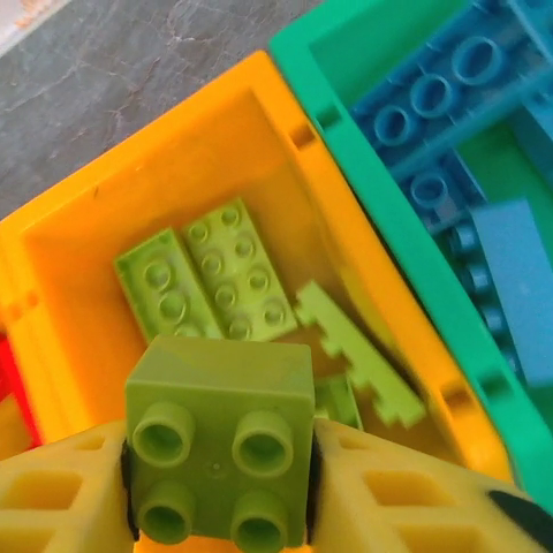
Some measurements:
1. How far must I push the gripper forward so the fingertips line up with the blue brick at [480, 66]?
89 mm
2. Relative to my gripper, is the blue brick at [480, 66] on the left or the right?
right
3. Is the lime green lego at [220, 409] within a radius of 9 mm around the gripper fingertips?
no
